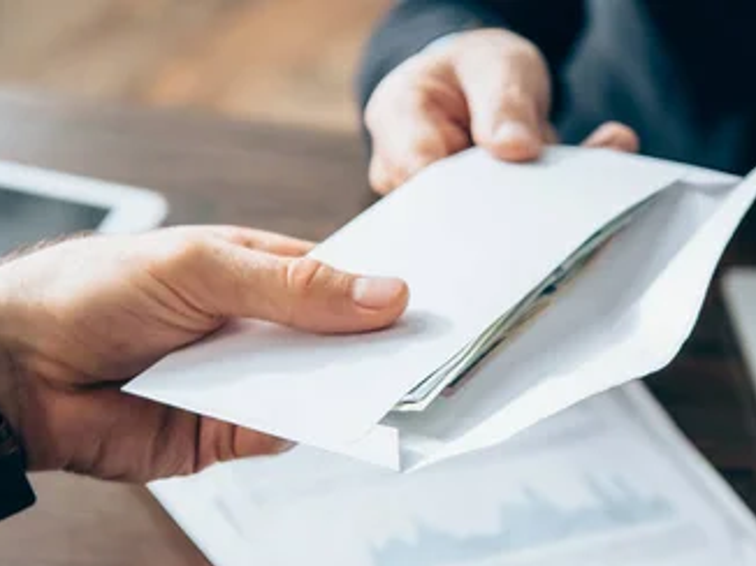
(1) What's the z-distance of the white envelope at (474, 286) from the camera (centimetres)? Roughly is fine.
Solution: 58 cm.
